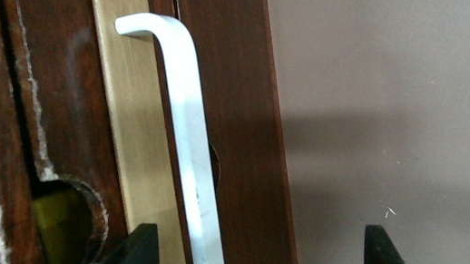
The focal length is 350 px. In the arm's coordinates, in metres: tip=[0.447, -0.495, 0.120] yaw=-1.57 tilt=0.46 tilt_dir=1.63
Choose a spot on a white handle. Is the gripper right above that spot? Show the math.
White handle: at (176, 43)
Where the gripper would land: (342, 169)
Error right in the image ~ -0.023 m
Error up in the image ~ 0.092 m
Image right, in the arm's axes = (cos(yaw), sin(yaw)) = (cos(-1.57), sin(-1.57)) = (0.001, -1.000)
Image up, in the arm's axes = (-sin(yaw), cos(yaw)) = (1.000, 0.001)
Move = error right * image right + error up * image up = -0.023 * (0.001, -1.000) + 0.092 * (1.000, 0.001) = (0.092, 0.023) m
Goal = tip + move = (0.447, -0.495) + (0.092, 0.023) = (0.539, -0.472) m
Distance to move = sqrt(0.092**2 + 0.023**2) = 0.095 m
Lined up (within 0.02 m)? 0.095 >= 0.02, so no
